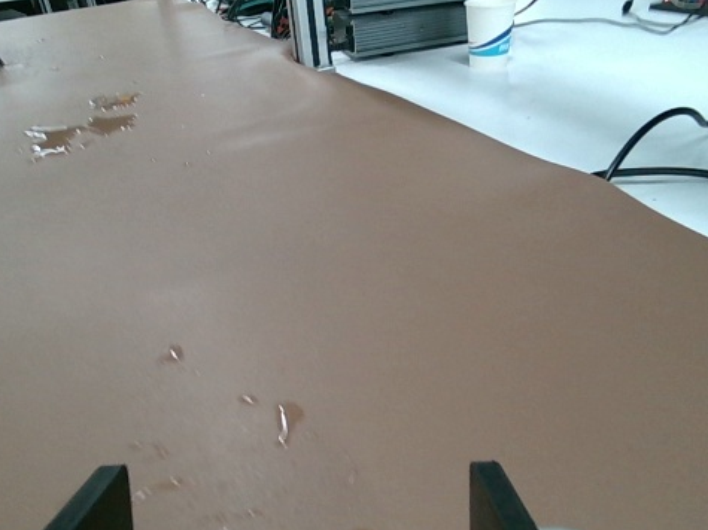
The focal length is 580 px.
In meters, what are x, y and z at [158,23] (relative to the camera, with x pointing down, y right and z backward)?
(-0.552, -0.445, -1.293)

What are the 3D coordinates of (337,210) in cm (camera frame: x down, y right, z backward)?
(-4.3, -1.3, -46.0)

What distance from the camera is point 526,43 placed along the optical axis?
2.927 feet

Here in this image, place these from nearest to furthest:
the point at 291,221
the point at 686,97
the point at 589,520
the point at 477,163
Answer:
the point at 589,520 → the point at 291,221 → the point at 477,163 → the point at 686,97

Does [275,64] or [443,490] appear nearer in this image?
[443,490]

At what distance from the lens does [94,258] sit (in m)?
0.430

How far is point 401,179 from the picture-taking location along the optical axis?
0.498 meters

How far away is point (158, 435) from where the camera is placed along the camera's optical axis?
0.280 metres

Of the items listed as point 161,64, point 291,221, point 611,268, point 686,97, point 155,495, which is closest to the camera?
point 155,495

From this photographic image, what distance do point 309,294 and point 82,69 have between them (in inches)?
32.66

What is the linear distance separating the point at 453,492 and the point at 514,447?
37 millimetres

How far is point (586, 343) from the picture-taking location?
0.311 meters

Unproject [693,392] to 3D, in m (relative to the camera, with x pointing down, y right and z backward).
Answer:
(0.061, 0.162, -0.277)

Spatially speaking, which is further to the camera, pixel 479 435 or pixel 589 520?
pixel 479 435

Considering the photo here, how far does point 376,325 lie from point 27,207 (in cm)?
36.8

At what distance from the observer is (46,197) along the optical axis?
0.531 meters

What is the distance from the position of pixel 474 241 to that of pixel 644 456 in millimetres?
188

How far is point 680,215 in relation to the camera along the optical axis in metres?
0.428

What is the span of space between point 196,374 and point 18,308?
0.157 meters

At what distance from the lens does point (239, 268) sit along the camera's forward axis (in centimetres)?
40.2

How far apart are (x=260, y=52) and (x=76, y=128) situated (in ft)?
1.202

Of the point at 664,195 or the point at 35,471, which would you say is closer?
the point at 35,471

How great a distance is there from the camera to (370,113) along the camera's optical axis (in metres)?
0.645
